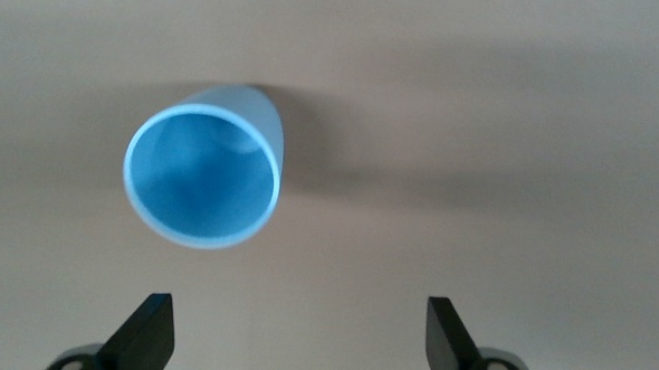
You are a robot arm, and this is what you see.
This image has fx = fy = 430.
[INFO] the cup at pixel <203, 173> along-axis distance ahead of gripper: 128 millimeters
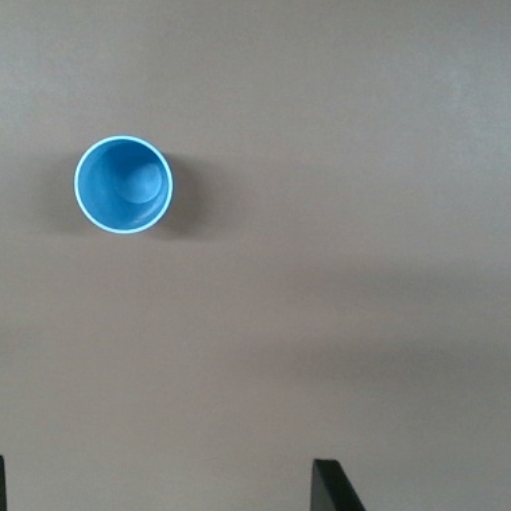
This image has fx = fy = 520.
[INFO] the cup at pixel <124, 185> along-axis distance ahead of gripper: 369 millimeters
